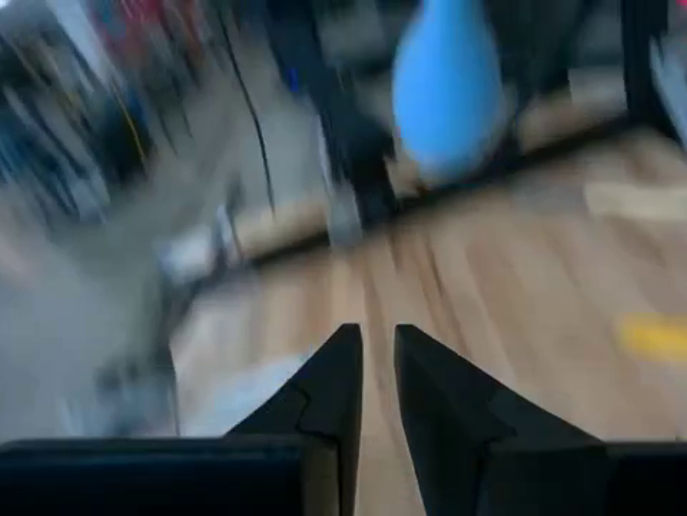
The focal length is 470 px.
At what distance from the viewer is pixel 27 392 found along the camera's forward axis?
239.7 cm

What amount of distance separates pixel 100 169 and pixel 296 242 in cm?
429.4

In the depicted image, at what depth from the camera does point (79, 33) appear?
422.9cm

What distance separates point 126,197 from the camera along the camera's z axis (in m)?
4.117

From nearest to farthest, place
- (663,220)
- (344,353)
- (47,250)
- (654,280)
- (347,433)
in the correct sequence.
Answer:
(347,433)
(344,353)
(654,280)
(663,220)
(47,250)

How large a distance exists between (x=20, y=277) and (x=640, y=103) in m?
4.260

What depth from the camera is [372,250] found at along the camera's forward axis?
64.6 cm

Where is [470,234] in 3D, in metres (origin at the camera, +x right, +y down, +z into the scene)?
(0.160, -0.030, 0.589)

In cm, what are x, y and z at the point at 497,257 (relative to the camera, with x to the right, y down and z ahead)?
(17.9, -0.1, 54.2)

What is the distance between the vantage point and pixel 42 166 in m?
4.026

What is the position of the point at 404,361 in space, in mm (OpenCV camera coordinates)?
(12, 21, 94)

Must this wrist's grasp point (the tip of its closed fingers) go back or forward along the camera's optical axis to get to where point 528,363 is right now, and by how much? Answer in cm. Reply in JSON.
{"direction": "forward", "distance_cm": 31.3}

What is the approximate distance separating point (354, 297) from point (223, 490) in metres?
0.555

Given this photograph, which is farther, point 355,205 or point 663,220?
point 355,205

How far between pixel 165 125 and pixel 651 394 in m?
5.163

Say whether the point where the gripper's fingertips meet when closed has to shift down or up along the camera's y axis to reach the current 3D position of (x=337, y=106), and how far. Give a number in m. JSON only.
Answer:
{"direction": "up", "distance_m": 0.213}

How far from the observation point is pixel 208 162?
3.890 m

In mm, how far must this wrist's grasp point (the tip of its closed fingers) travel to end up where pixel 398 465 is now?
331

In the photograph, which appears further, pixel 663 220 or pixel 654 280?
pixel 663 220

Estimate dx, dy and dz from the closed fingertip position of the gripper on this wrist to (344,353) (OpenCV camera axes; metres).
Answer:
(-0.008, -0.002, -0.023)

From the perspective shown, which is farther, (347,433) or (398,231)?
(398,231)

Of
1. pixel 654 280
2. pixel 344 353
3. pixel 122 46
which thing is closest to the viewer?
pixel 344 353

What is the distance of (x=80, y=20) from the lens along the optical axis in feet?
13.858

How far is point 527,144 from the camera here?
66.4 cm

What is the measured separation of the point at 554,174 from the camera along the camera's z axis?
0.613m

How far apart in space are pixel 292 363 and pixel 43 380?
2.531 m

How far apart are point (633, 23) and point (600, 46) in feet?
0.459
